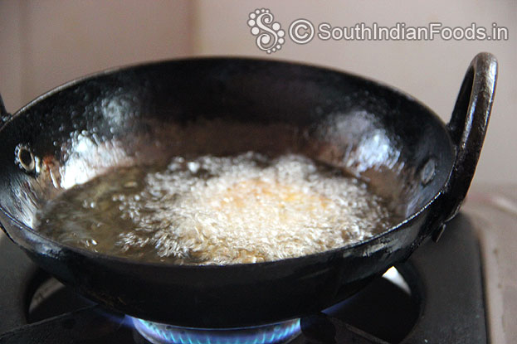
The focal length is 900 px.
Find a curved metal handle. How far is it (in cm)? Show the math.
Position in the image: (469, 128)
Edges: (449, 220), (485, 52)
Size in the image = √((485 − 449)² + (220 − 52)²) = 172 px
True size ≈ 8.5 cm
Distance = focal length × true size ÷ size in the image = 900 × 8.5 ÷ 172 = 44.5 cm
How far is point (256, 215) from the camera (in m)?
0.516
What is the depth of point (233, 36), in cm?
64.9
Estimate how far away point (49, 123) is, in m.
0.532
